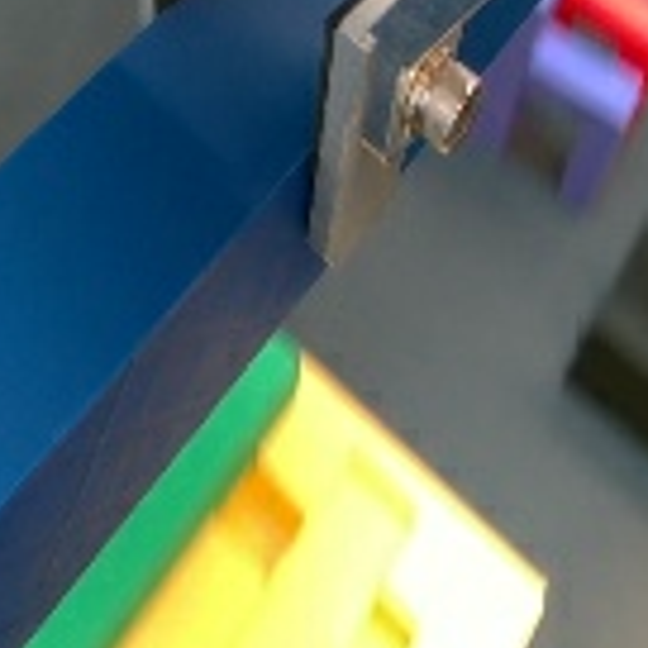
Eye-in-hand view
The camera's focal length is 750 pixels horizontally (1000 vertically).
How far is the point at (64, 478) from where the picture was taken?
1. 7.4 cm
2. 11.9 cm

2

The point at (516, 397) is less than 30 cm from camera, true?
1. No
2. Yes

1

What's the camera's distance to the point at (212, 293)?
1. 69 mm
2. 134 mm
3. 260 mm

2

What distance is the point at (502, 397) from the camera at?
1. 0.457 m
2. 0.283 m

1

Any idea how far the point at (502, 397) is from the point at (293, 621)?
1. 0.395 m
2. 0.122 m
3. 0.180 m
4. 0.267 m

3

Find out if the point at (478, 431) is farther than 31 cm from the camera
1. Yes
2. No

1

